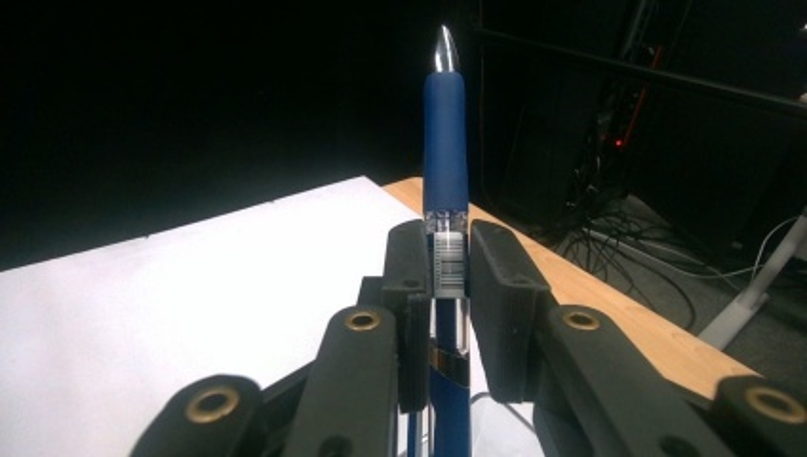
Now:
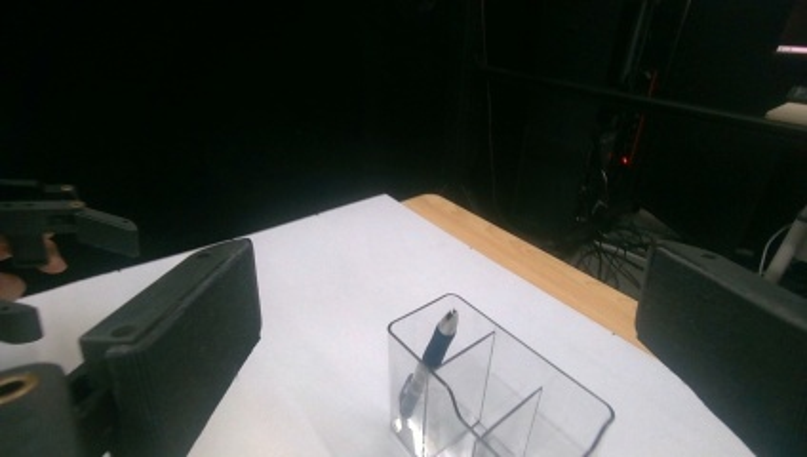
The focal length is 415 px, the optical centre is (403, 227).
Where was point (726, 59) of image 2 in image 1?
[739, 37]
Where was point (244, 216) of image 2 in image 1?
[189, 194]
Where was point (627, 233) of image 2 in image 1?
[615, 220]
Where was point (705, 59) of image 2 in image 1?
[715, 36]
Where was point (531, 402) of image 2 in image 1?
out of view
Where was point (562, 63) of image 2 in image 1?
[564, 32]
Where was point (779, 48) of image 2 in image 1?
[805, 25]
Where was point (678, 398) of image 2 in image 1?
out of view
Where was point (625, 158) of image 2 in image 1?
[619, 141]
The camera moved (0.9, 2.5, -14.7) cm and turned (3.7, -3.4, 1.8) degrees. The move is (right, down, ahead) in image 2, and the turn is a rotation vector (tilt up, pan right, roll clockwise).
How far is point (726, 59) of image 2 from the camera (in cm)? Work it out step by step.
In image 1: (739, 37)
Lens distortion: small
Corrected for the turn = (739, 37) rotated by (-3.7, 3.4, -1.8) degrees = (765, 49)
Shift in x = 765 − 726 = 39 px
Pixels from centre = 765 − 403 = 362 px
Depth = (focal length × move right − pixels from centre × move ahead) ÷ shift = (415 × 0.9 − 362 × (-14.7)) ÷ 39 = (373.5 − (-5321.4)) ÷ 39 = 5694.9 ÷ 39 = 146.0 cm
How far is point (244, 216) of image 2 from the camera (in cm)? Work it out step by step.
In image 1: (189, 194)
Lens distortion: small
Corrected for the turn = (189, 194) rotated by (-3.7, 3.4, -1.8) degrees = (219, 228)
Shift in x = 219 − 244 = -25 px
Pixels from centre = 219 − 403 = -184 px
Depth = (focal length × move right − pixels from centre × move ahead) ÷ shift = (415 × 0.9 − (-184) × (-14.7)) ÷ (-25) = (373.5 − 2704.8) ÷ (-25) = -2331.3 ÷ (-25) = 93.3 cm
